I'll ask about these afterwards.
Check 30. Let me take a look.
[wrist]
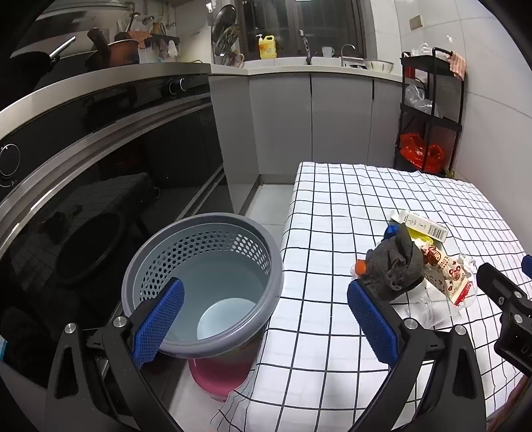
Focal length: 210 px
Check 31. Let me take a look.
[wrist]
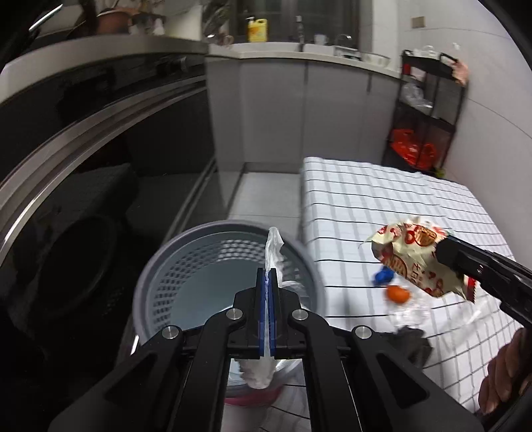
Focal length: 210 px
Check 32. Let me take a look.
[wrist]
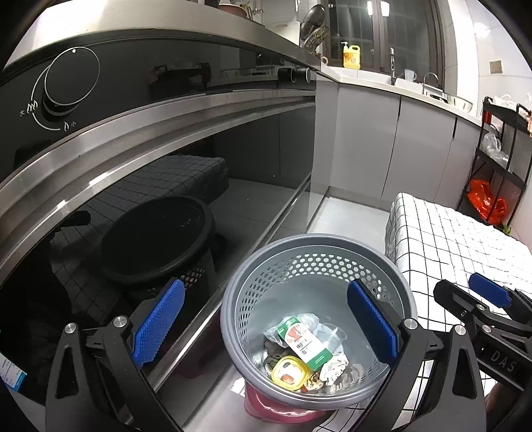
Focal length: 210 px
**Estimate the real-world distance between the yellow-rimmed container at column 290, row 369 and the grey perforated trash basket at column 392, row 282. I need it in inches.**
roughly 11.0 inches

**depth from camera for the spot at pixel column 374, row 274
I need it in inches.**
roughly 11.6 inches

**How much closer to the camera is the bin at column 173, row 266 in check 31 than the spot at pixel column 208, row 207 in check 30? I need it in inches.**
15.3 inches

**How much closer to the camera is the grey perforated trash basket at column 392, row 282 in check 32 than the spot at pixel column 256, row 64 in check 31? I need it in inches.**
22.6 inches

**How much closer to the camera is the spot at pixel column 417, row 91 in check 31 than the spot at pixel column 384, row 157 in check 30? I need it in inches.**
17.6 inches

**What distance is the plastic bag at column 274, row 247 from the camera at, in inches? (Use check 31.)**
roughly 5.7 inches

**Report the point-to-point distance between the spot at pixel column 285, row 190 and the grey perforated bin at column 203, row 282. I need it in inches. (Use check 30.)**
roughly 38.4 inches

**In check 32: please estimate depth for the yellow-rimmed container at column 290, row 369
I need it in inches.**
roughly 13.8 inches

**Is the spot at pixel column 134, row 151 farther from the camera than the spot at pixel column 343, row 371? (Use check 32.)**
no

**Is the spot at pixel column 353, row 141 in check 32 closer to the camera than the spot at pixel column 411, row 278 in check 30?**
no

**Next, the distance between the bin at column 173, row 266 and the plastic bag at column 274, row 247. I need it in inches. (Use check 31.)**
roughly 9.4 inches

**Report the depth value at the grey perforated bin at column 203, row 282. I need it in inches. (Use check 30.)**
roughly 17.8 inches

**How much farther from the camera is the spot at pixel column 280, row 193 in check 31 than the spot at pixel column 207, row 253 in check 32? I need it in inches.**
33.2 inches

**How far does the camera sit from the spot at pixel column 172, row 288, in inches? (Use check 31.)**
roughly 12.4 inches

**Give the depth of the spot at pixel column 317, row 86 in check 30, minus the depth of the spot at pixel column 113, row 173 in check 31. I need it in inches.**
26.4 inches

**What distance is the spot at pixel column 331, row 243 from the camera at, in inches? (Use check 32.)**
roughly 13.0 inches

